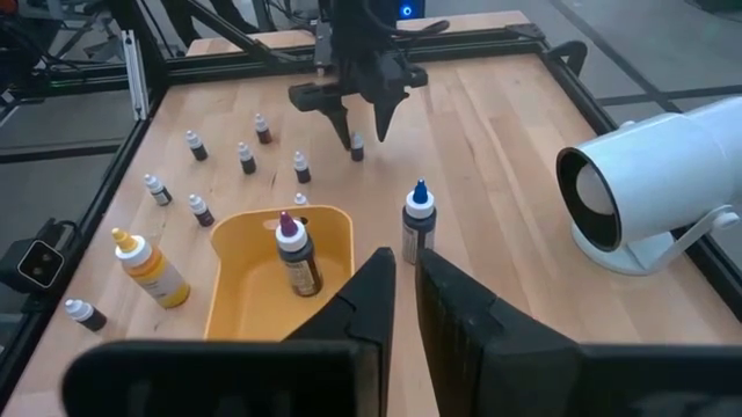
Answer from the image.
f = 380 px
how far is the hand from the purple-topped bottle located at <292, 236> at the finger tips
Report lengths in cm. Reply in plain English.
The Euclidean distance from the gripper fingertips to the purple-topped bottle located at <292, 236> is 25.2 centimeters.

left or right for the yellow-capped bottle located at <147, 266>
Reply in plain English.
In the photo, the yellow-capped bottle located at <147, 266> is found to the left of the gripper.

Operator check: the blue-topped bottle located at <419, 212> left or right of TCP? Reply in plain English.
To center on the blue-topped bottle located at <419, 212>, the arm must translate right.

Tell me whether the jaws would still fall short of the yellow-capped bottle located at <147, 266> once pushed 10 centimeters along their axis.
Yes.

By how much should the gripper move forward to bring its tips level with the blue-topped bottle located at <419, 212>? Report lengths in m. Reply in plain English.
In the pointing direction, the distance still to close between the jaws and the blue-topped bottle located at <419, 212> is 0.247 meters.

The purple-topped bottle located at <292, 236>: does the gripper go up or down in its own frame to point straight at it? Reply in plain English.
In gripper coordinates, the vertical direction toward the purple-topped bottle located at <292, 236> is down.

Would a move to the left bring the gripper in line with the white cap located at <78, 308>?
Yes.

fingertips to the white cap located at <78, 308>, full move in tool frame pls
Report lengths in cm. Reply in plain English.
The TCP reaches the white cap located at <78, 308> after a tool-frame translation of 30.2 centimeters left, 17.1 centimeters down and 21.8 centimeters forward.

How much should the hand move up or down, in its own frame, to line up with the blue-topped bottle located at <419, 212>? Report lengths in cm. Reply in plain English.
The up/down offset of the blue-topped bottle located at <419, 212> from the tool axis, in the gripper's own frame, is 7.9 centimeters down.

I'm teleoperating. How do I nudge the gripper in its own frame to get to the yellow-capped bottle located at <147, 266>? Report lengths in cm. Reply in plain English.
Measured from the fingertips in the gripper's frame, the yellow-capped bottle located at <147, 266> lies 22.3 centimeters left, 12.4 centimeters down and 22.0 centimeters forward.

